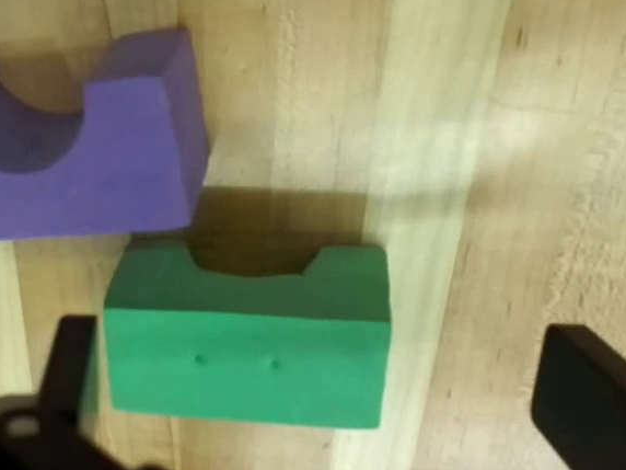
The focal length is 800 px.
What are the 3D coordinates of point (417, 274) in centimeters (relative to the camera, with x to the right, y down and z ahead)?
(2.9, 1.2, 24.0)

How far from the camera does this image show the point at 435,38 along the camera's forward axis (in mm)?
205

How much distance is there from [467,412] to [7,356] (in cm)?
15.3

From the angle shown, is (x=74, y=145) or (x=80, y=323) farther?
(x=74, y=145)

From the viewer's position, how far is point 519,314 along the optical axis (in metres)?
0.246

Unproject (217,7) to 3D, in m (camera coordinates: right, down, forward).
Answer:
(-0.024, -0.057, 0.202)

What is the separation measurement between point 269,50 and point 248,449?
0.141 metres

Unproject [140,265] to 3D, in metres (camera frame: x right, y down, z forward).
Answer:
(-0.048, 0.009, 0.220)

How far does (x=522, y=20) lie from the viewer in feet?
0.667

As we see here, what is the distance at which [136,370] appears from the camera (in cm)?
21.2

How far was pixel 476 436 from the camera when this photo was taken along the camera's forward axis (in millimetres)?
271

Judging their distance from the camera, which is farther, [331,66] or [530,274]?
[530,274]

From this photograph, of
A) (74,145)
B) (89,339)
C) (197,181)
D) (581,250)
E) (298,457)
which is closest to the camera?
(89,339)

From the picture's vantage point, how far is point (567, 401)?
6.21 inches

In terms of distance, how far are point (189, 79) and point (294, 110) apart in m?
0.030

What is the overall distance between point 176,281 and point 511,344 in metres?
0.104

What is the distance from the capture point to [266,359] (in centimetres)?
20.9

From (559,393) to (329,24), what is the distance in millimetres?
102

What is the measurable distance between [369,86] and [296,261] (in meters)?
0.056

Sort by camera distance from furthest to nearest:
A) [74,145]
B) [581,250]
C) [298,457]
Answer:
[298,457] > [581,250] > [74,145]

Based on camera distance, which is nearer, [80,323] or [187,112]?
[80,323]

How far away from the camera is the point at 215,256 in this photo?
0.238 metres

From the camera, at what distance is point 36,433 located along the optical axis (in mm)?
106
